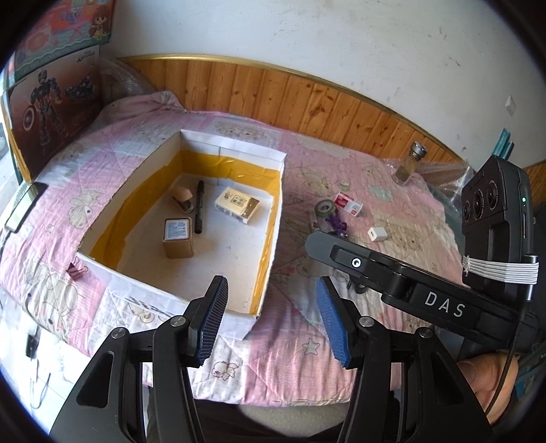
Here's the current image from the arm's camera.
Please estimate how far the gold tin seen at x=177, y=237 lies from the white cardboard box seen at x=235, y=152. Measure in m. approx. 0.198 metres
Give me the range from the camera to the red-white card box seen at x=348, y=203. Measure in m. approx. 0.488 metres
Depth comparison between the white cardboard box seen at x=235, y=152 and the tape roll seen at x=323, y=207: which is farther? the tape roll
Order the gold tin seen at x=177, y=237 and the black marker seen at x=199, y=206 by distance to the camera: which is closest? the gold tin
Is the cream packet seen at x=237, y=204 nearer than 0.2 metres to the camera or not? Return a boolean. false
In terms of distance from the camera, does the white charger seen at x=377, y=234 exceed the small stapler seen at x=183, y=198? Return a boolean. true
In three-dimensional space, how far apart are the red-white card box seen at x=348, y=203 and the tape roll seen at x=323, y=207, in m? approx. 0.068 metres
